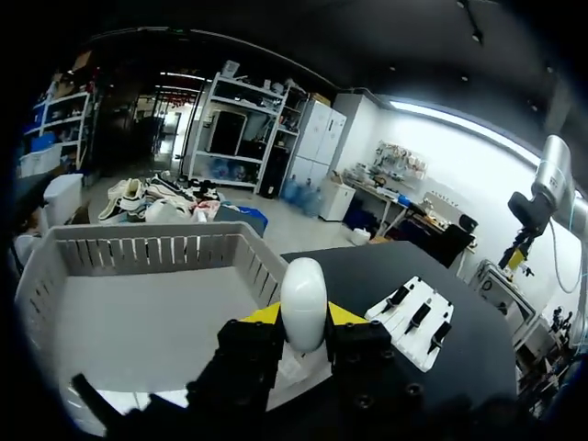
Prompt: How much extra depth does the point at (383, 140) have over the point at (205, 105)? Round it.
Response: 1.5 m.

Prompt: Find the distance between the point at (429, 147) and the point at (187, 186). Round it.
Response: 3.6 m.

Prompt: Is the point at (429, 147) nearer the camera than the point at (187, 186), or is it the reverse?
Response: The point at (187, 186).

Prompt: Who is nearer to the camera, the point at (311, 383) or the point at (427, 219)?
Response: The point at (311, 383).

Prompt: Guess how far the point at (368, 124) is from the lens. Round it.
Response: 3.5 m.

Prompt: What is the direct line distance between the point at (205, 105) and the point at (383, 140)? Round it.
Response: 3.3 m.

